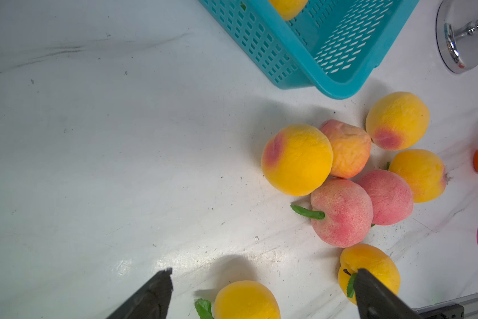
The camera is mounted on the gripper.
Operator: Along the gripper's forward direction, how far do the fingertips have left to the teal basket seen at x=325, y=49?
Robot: 225 mm from the fingertips.
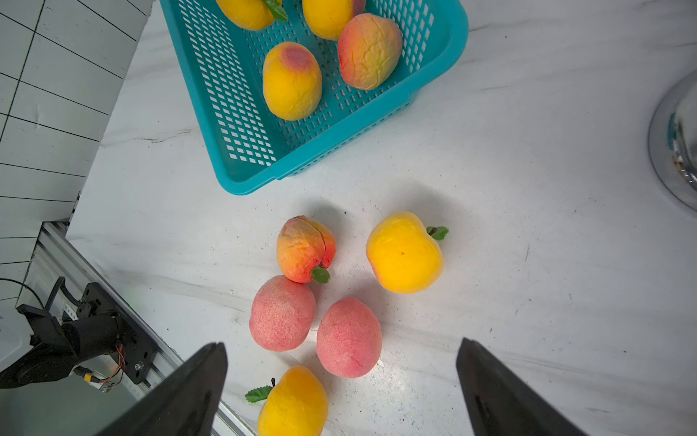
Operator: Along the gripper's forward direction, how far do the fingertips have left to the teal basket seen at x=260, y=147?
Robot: 263 mm from the fingertips.
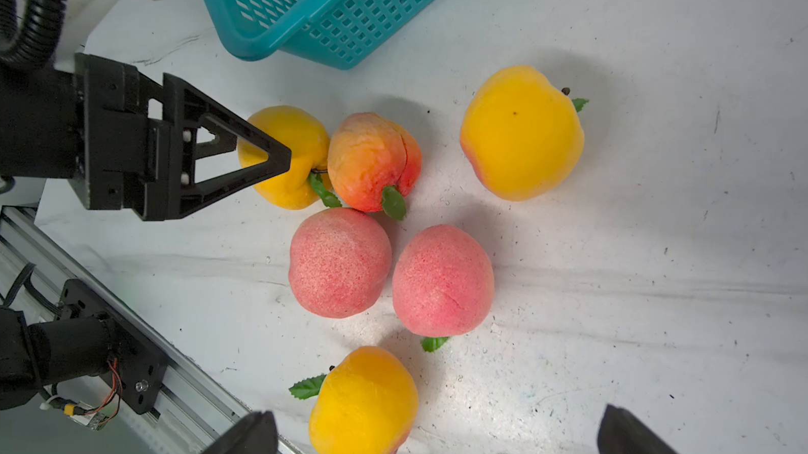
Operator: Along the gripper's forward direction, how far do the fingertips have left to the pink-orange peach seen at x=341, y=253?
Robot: 143 mm from the fingertips.
